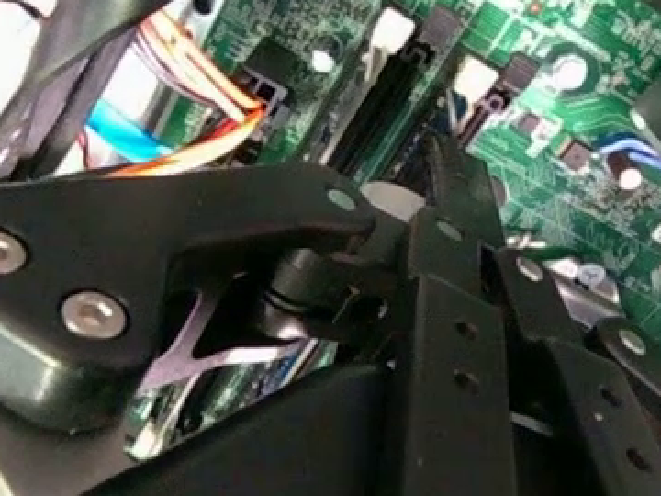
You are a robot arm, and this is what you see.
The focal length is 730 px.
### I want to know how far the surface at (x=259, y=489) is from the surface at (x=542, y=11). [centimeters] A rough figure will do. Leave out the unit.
13

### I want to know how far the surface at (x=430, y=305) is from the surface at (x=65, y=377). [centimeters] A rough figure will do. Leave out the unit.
5

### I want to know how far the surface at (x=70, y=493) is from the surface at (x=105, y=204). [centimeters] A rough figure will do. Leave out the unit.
4

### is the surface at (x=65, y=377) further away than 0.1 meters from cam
No

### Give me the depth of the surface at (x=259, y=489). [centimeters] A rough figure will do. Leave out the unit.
7

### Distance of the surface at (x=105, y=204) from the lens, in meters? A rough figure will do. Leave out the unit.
0.09

